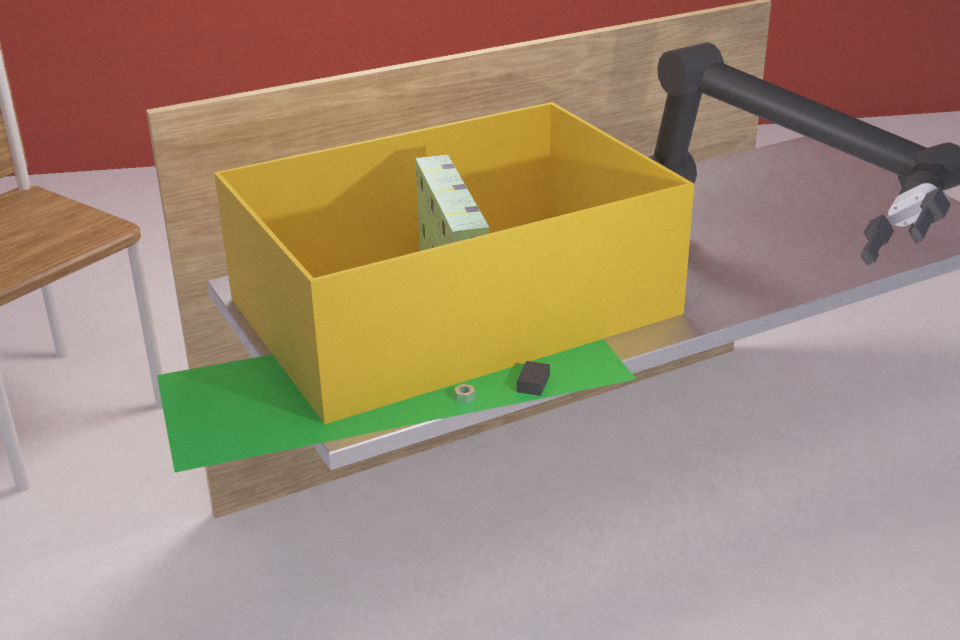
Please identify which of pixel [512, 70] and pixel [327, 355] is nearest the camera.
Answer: pixel [327, 355]
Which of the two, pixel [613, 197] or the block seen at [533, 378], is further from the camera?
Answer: pixel [613, 197]
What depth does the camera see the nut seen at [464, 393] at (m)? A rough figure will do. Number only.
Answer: 1.7
